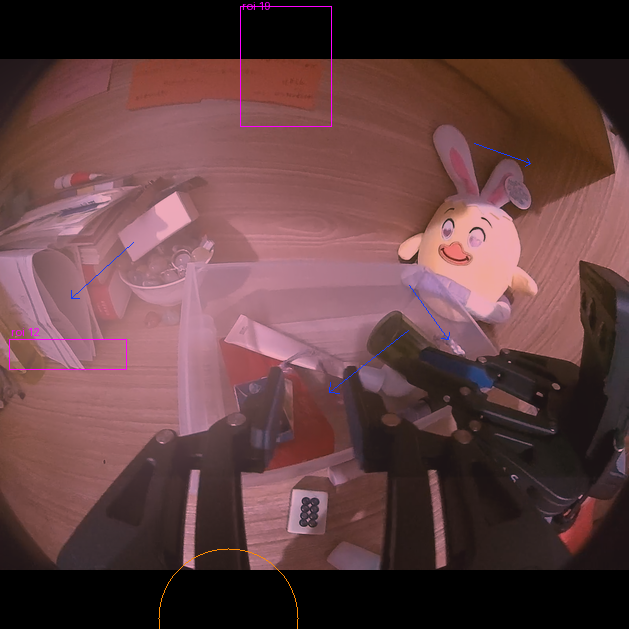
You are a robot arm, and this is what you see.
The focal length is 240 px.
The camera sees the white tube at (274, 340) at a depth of 0.211 m.
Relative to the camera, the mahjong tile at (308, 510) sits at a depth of 0.120 m.
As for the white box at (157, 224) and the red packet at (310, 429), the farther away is the white box.
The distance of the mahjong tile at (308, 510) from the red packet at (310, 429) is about 0.060 m.
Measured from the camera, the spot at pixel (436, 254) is 0.284 m away.
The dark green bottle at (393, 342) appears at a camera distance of 0.176 m.
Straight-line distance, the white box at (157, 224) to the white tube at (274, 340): 0.154 m.
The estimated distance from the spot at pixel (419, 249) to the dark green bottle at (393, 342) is 0.221 m.
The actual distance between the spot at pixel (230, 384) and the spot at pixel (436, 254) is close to 0.287 m.
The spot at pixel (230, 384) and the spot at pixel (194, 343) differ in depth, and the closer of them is the spot at pixel (194, 343).
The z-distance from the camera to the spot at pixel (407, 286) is 0.283 m.
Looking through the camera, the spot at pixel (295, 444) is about 0.140 m away.
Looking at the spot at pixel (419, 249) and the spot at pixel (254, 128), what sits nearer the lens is the spot at pixel (254, 128).
